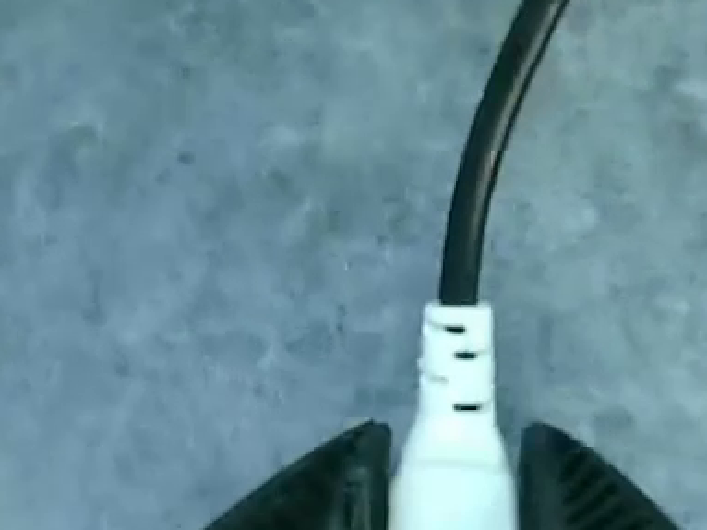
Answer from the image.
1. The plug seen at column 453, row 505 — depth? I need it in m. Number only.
0.11
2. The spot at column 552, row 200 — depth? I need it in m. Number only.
0.12
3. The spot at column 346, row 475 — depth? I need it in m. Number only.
0.11
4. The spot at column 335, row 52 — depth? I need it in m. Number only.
0.13
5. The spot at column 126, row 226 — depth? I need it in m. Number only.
0.15
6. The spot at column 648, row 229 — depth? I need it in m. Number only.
0.12
